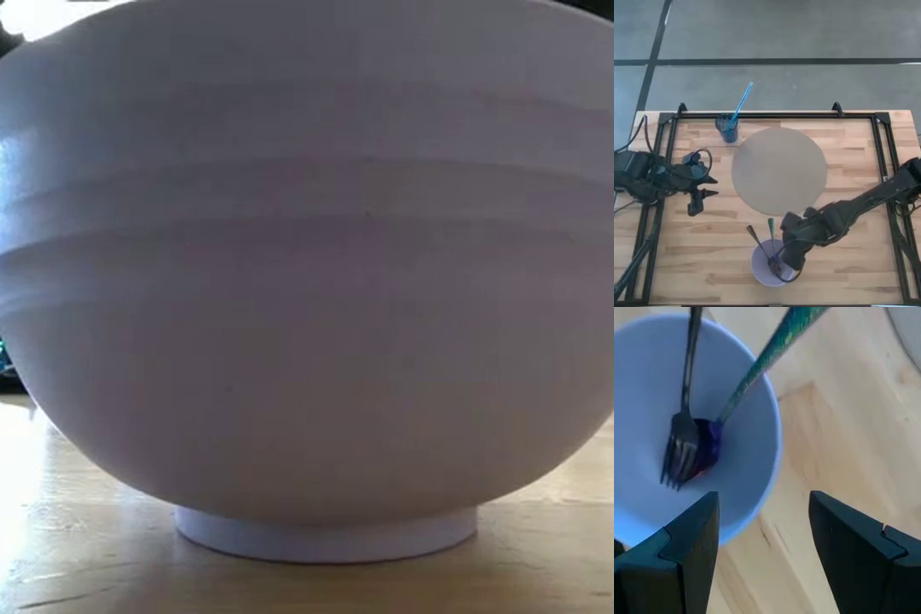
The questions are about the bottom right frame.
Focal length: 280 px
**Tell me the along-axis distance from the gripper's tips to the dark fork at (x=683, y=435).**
11.2 cm

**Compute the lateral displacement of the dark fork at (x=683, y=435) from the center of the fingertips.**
5.8 cm left

